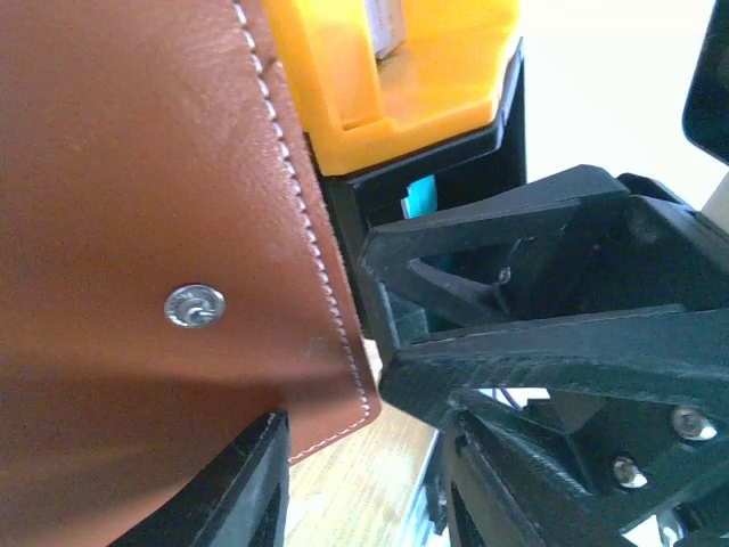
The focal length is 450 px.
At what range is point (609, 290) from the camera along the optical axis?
132 millimetres

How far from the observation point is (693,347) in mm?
84

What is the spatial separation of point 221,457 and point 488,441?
0.044 metres

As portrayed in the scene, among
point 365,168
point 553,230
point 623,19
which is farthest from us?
point 623,19

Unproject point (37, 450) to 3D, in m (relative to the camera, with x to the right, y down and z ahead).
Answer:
(-0.053, 0.028, 0.072)

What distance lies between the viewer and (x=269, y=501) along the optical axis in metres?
0.083

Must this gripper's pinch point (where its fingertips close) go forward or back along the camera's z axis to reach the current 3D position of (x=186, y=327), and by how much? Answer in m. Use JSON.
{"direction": "back", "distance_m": 0.021}

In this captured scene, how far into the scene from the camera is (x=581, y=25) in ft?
1.726

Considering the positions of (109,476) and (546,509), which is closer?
(546,509)

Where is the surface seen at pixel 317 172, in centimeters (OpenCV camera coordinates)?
(-1.7, -4.0, 17.0)

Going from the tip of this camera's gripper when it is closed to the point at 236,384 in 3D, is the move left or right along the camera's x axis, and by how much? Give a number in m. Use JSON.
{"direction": "left", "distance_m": 0.025}

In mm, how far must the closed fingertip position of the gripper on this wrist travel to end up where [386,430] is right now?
215

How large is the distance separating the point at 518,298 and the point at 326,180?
3.20 inches

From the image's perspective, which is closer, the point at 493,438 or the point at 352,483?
the point at 493,438

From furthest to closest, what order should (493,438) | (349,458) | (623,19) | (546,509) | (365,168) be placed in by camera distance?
(623,19)
(349,458)
(365,168)
(493,438)
(546,509)

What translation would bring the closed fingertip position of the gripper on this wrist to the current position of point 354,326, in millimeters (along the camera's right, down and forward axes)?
(-3, -24, 3)

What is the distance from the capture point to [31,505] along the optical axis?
0.075 metres

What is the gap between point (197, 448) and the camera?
8.6 centimetres

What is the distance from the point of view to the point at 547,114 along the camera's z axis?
0.578 meters

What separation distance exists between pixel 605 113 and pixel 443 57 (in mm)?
430

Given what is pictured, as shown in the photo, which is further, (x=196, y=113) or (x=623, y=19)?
(x=623, y=19)

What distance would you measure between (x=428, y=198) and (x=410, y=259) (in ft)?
0.612

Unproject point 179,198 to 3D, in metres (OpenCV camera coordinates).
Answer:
(-0.026, -0.011, 0.064)

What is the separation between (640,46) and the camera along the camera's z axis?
20.19 inches

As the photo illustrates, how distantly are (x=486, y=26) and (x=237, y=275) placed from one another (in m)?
0.252

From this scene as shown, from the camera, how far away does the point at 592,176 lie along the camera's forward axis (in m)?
0.134
